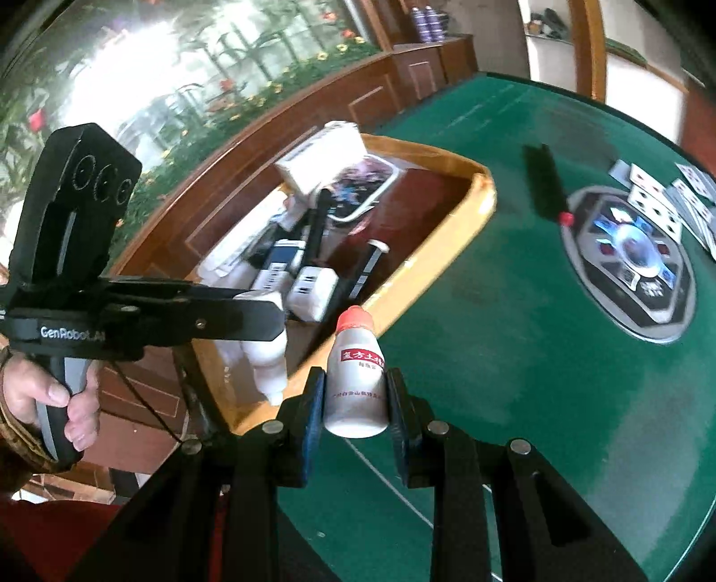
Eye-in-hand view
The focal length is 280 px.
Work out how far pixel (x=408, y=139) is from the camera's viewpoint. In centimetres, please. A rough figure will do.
Approximately 35 cm

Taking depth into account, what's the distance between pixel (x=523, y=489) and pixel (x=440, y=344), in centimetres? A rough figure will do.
Approximately 15 cm

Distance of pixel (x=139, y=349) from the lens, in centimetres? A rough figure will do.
Approximately 8 cm

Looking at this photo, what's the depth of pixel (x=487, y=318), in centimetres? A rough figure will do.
Approximately 19 cm

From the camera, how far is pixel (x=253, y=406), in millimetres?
Approximately 180 mm

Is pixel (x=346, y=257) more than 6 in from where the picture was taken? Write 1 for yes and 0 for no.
1

